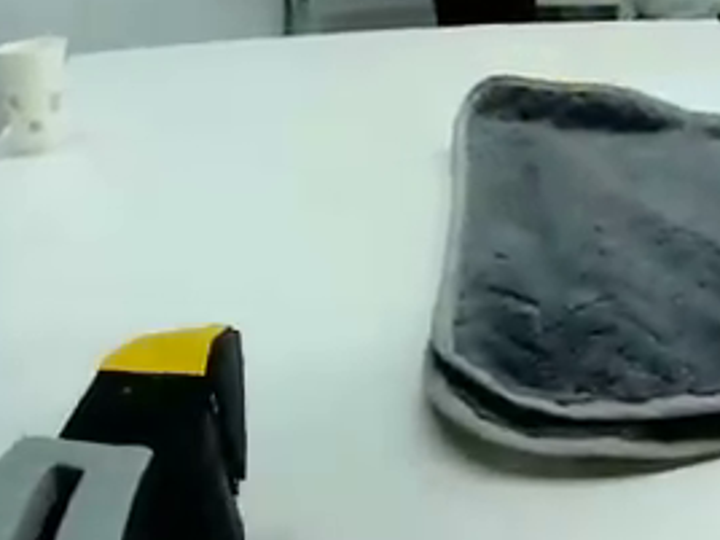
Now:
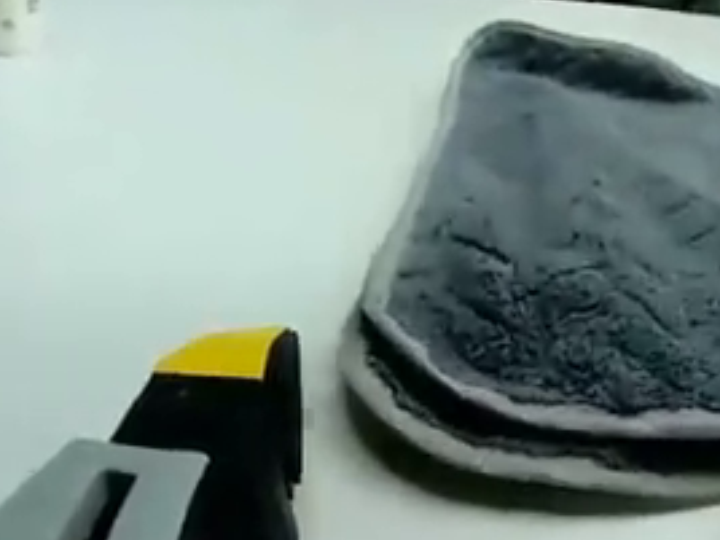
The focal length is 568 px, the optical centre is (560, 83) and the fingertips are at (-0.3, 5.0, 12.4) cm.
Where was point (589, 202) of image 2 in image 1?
[593, 247]
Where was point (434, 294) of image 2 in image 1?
[486, 334]
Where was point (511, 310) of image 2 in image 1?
[544, 340]
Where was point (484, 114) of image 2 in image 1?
[492, 168]
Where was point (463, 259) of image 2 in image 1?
[503, 306]
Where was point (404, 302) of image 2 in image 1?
[465, 343]
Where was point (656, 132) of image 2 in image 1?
[641, 165]
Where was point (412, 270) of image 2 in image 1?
[464, 318]
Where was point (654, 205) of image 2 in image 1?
[645, 239]
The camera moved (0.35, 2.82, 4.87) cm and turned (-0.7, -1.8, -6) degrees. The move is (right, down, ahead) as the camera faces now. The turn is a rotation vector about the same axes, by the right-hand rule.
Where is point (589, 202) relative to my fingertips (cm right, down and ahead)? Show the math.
Same point in image 1: (593, 247)
Lens distortion: too large to triangulate
Depth ≈ 18.9 cm
Right of the camera = (x - centre x) · depth / focal length = (589 - 560) · 18.9 / 568 = 1.0 cm
Down from the camera = (y - centre y) · depth / focal length = (202 - 83) · 18.9 / 568 = 4.0 cm
From the fingertips = (right, down, depth) - fingertips = (1.0, 4.0, 18.9) - (-0.3, 5.0, 12.4) = (1.3, -1.0, 6.5) cm
Between the fingers? no
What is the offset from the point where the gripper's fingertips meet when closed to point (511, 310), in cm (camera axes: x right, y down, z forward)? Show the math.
Same point in image 1: (544, 340)
Lens distortion: too large to triangulate
Depth ≈ 13.8 cm
Right of the camera ≈ -1.3 cm
Down from the camera ≈ 5.8 cm
From the fingertips = (right, down, depth) - fingertips = (-1.3, 5.8, 13.8) - (-0.3, 5.0, 12.4) = (-1.0, 0.8, 1.4) cm
Between the fingers? maybe
